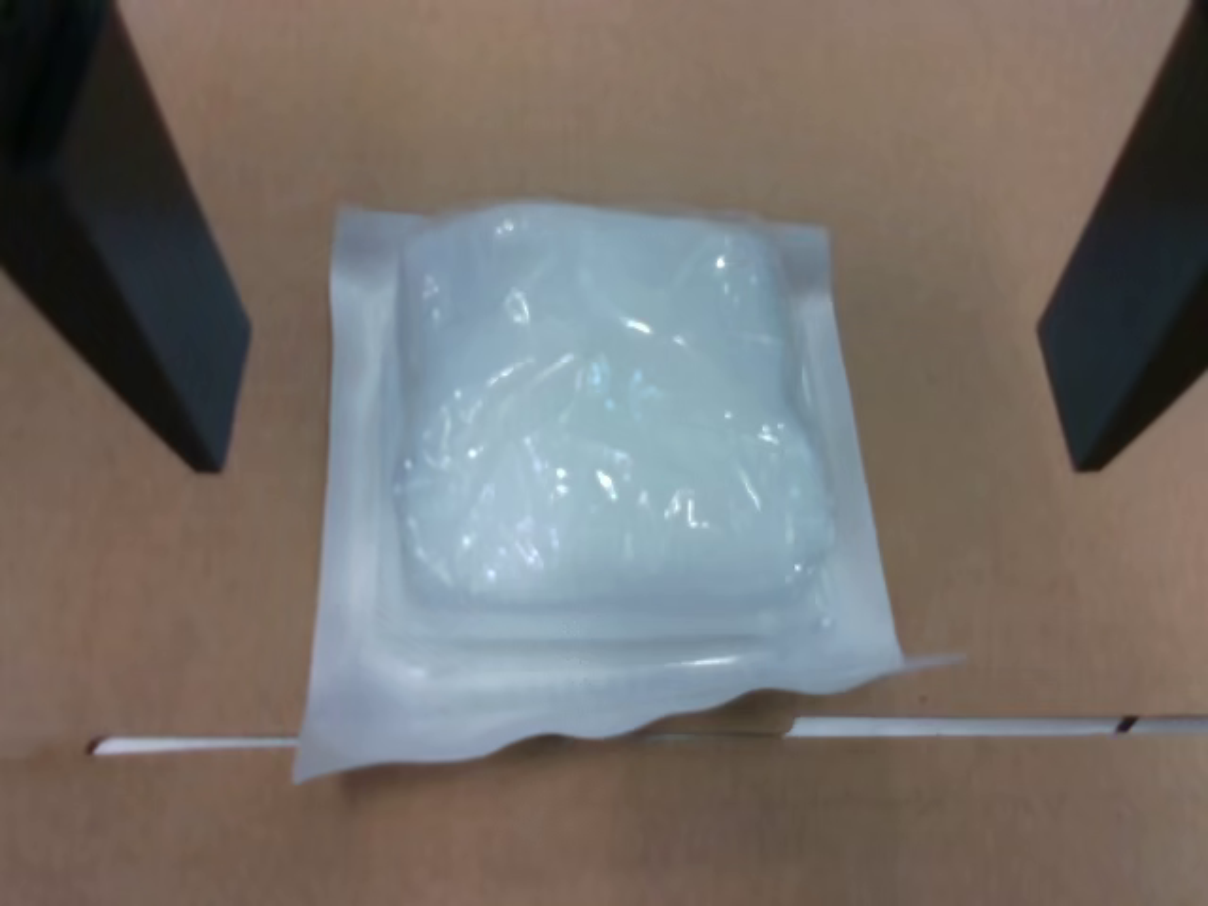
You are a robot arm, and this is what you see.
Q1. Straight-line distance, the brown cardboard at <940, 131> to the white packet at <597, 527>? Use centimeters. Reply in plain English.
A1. From the brown cardboard at <940, 131> to the white packet at <597, 527> it is 11 centimeters.

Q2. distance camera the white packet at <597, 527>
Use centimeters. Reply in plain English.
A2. In this image, the depth of the white packet at <597, 527> is roughly 13 centimeters.

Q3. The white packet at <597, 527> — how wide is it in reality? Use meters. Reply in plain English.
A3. Width-wise, the white packet at <597, 527> comes in at 0.07 meters.

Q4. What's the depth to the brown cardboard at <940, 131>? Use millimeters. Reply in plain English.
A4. From the viewpoint of this photo, the brown cardboard at <940, 131> is 194 millimeters away.

